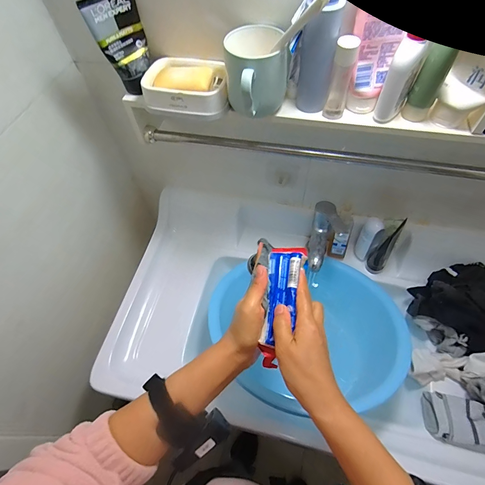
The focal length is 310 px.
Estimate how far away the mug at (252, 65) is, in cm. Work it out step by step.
Edges: (255, 24), (255, 118)
Physical size ≈ 12.2 cm
Size in the image = 118 − 24 = 94 px
Depth = focal length × physical size ÷ size in the image = 310 × 12.2 ÷ 94 = 40.2 cm
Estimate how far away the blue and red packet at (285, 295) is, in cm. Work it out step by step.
Edges: (286, 247), (276, 368)
Physical size ≈ 14.9 cm
Size in the image = √((286 − 276)² + (368 − 247)²) = 121 px
Depth = focal length × physical size ÷ size in the image = 310 × 14.9 ÷ 121 = 38.2 cm
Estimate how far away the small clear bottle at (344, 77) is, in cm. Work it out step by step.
Edges: (350, 34), (332, 119)
Physical size ≈ 11.1 cm
Size in the image = √((350 − 332)² + (119 − 34)²) = 87 px
Depth = focal length × physical size ÷ size in the image = 310 × 11.1 ÷ 87 = 39.6 cm
